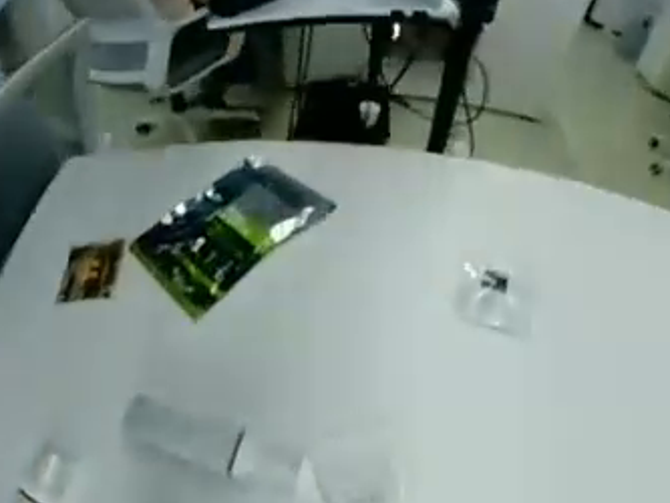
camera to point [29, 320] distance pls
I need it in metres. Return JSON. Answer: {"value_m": 0.309}
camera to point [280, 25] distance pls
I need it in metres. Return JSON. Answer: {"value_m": 0.407}
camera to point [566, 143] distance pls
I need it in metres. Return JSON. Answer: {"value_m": 1.757}
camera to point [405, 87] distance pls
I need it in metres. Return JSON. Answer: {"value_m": 1.862}
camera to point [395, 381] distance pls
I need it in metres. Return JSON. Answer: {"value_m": 0.279}
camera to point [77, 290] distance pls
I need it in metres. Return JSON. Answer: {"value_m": 0.327}
